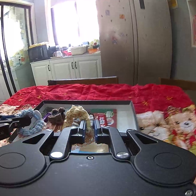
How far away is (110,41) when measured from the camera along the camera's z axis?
1.160m

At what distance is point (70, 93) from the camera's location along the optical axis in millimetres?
501

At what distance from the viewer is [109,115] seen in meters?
0.340

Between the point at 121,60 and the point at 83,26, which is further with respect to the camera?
the point at 83,26

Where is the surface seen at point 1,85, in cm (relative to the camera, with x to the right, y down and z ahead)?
(-229.9, -27.8, 192.0)

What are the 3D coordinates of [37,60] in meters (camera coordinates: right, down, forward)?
(-1.097, -0.682, 1.760)

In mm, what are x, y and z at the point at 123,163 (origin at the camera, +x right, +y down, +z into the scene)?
(14, 34, 50)

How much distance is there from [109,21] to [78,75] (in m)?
1.009

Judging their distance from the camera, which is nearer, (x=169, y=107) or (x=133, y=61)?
(x=169, y=107)

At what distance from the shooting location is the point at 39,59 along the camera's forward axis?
1.756 m

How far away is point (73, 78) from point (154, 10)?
1.593 meters

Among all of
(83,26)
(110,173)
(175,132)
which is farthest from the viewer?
(83,26)

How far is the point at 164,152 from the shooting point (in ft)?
0.175

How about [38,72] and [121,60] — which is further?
[38,72]

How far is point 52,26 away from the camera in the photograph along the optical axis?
6.000 ft

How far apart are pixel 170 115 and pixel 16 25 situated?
256.5cm

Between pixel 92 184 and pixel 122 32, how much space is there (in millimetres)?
1336

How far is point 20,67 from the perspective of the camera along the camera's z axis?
1725 millimetres

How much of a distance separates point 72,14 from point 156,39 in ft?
5.375

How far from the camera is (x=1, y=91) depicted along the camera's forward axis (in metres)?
2.011

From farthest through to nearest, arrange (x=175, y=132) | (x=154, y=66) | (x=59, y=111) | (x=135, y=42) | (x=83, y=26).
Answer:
(x=83, y=26) → (x=154, y=66) → (x=135, y=42) → (x=59, y=111) → (x=175, y=132)

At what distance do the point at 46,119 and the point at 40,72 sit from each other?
1859 mm

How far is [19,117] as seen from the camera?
161 mm
